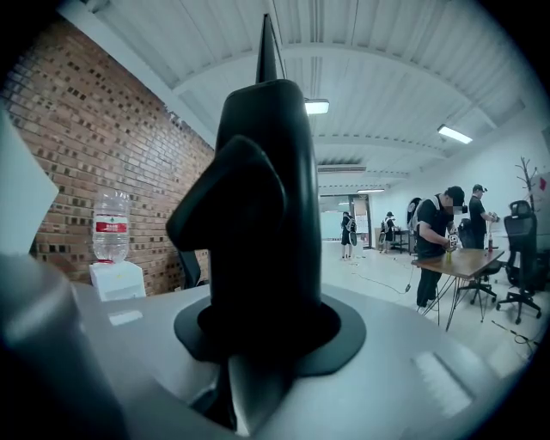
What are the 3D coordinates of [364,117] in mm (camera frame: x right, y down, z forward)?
(1466, -1609, 1509)

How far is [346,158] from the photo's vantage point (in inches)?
108.67

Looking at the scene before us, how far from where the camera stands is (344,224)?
3569 mm

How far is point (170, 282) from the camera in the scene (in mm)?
987

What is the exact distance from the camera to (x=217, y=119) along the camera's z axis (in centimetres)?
157.5

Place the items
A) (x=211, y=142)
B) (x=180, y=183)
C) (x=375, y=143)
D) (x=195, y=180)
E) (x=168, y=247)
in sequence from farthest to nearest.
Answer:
1. (x=375, y=143)
2. (x=211, y=142)
3. (x=195, y=180)
4. (x=180, y=183)
5. (x=168, y=247)

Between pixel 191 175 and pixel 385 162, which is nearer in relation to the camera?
pixel 191 175

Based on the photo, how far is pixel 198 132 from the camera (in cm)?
140.4

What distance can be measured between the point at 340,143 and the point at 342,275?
257.3 centimetres

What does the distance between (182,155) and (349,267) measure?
3.744 metres

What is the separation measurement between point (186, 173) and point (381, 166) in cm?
458.7

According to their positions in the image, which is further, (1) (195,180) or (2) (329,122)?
(2) (329,122)

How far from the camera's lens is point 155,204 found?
907 mm

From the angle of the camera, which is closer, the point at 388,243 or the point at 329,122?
the point at 329,122

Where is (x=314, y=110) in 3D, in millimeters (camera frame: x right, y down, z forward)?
(450, -1191, 1164)

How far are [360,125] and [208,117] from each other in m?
2.475

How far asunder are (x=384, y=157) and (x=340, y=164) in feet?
3.931

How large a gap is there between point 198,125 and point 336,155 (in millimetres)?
2775

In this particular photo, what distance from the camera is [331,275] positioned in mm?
2387

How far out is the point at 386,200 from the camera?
4.167 m

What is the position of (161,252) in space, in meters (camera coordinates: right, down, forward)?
(-1.027, 0.323, 0.950)

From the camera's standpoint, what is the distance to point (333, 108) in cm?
145.8

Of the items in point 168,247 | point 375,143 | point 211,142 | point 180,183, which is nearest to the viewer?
point 168,247
